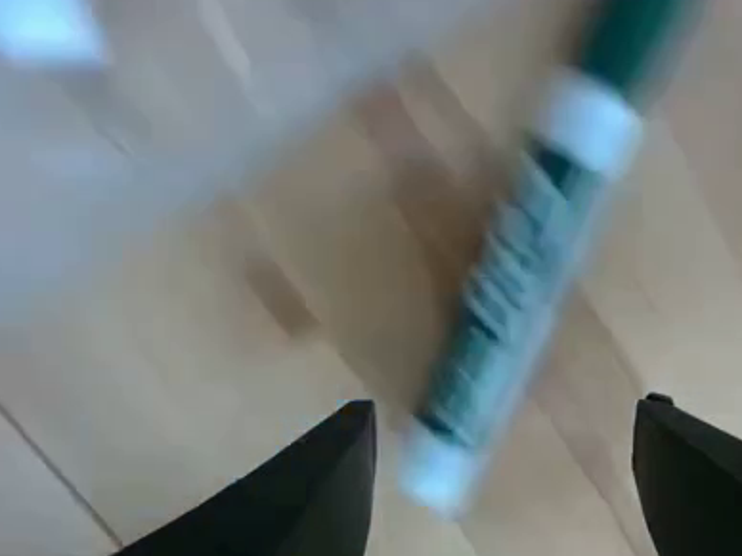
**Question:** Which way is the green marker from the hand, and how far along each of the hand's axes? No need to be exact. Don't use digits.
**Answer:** five millimetres right; twenty-two millimetres up; thirty-four millimetres forward

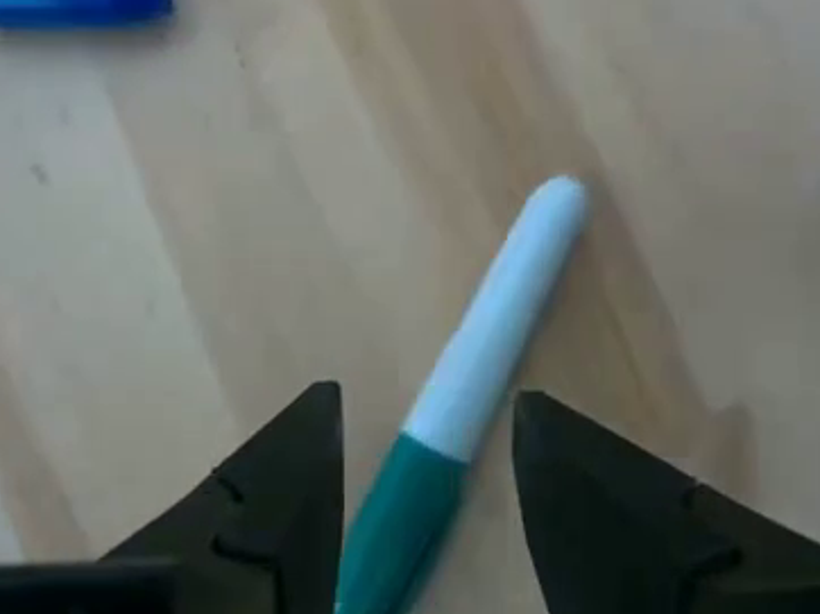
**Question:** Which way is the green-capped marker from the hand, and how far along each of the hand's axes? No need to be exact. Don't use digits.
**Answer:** three millimetres right; seven millimetres down; twelve millimetres forward

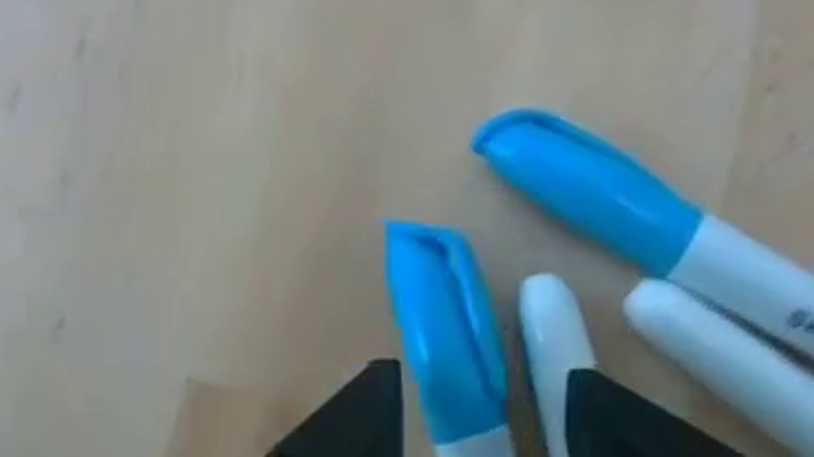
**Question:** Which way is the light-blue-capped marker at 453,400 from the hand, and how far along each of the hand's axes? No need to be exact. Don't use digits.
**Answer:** six millimetres left; two millimetres down; three millimetres forward

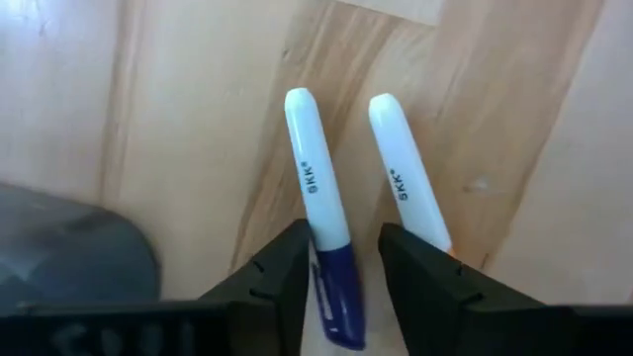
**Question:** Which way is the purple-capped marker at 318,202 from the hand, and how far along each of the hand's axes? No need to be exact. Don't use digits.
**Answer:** ten millimetres left; sixteen millimetres up; seven millimetres back

